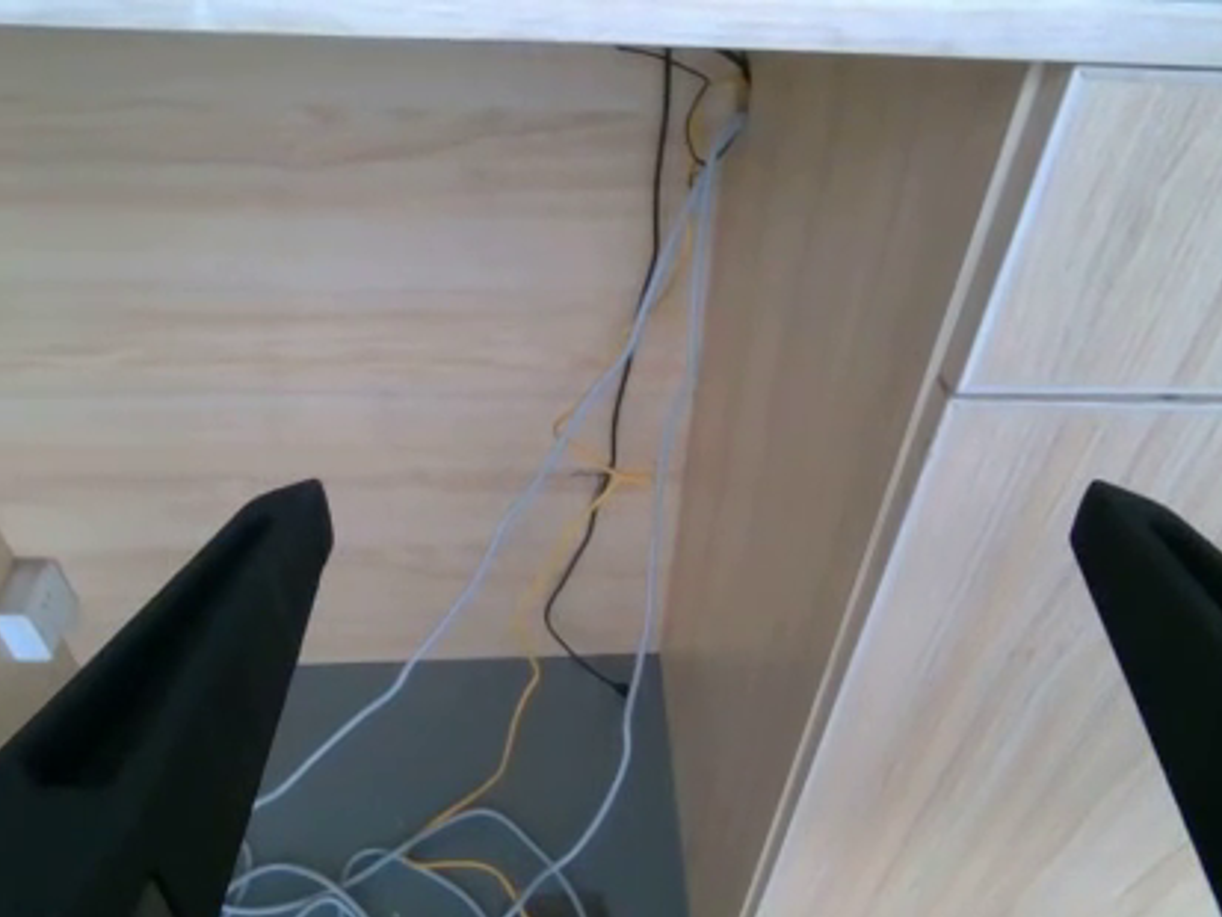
Query: How much does the small white box seen at x=36, y=607 measure along its longest side? I need it in cm. Just the number.
Result: 10.7
Query: What is the depth value of the small white box seen at x=36, y=607? I need it in cm. Just the number.
Result: 104.0
